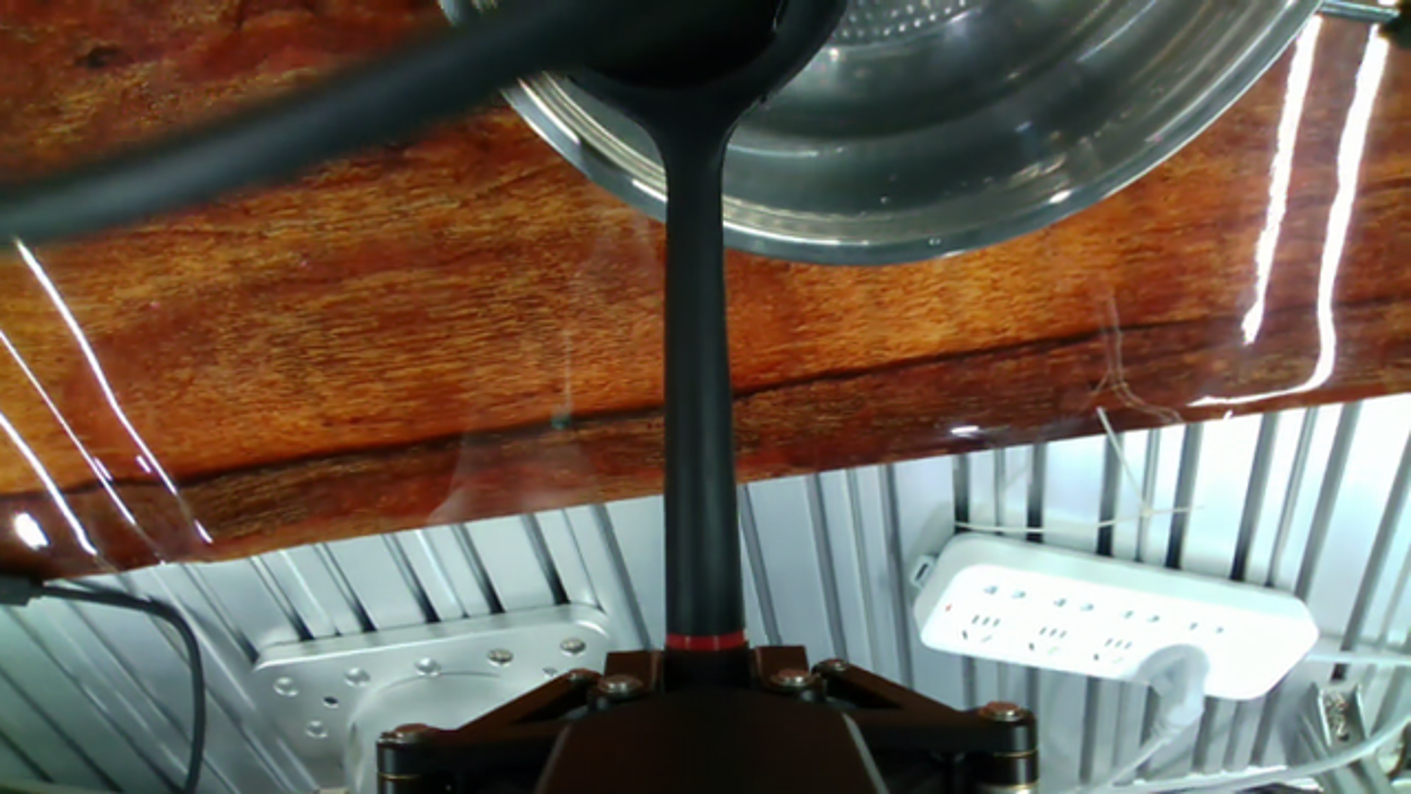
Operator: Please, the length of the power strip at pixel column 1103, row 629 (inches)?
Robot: 9.6 inches.
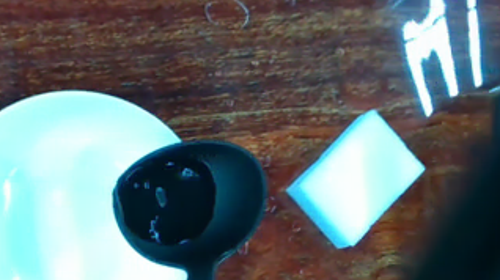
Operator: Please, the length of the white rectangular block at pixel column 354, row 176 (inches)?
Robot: 4.2 inches.
